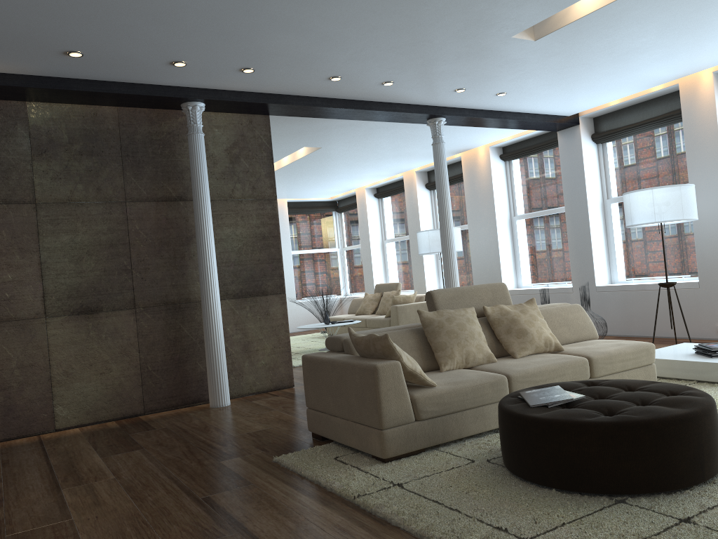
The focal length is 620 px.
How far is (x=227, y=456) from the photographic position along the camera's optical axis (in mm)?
4095

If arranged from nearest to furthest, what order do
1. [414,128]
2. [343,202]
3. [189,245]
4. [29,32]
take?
1. [29,32]
2. [189,245]
3. [414,128]
4. [343,202]

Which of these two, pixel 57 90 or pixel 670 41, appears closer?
pixel 57 90

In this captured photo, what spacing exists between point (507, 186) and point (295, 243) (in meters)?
5.92

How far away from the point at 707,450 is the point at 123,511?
2848mm

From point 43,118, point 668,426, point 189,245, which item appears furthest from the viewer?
point 189,245

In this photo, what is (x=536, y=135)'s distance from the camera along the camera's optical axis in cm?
945

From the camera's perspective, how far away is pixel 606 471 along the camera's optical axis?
2.74 metres

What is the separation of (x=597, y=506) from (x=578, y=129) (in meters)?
6.85

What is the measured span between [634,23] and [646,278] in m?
3.90

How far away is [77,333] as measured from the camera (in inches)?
219

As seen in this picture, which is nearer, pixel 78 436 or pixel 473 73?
pixel 78 436

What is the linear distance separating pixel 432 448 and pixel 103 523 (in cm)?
185

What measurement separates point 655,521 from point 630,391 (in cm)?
92

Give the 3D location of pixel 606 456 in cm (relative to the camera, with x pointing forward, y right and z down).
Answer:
(273, 109, 82)

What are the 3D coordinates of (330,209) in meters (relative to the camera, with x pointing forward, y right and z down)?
(14.89, -0.68, -1.44)

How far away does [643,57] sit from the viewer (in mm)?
6148

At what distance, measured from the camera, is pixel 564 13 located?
16.8 ft

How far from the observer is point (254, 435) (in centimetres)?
461

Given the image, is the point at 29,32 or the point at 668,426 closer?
the point at 668,426

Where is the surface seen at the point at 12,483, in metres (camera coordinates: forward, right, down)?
(3.93, -2.19, 1.35)

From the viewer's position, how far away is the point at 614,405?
2.99 metres

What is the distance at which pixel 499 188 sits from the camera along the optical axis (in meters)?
10.1
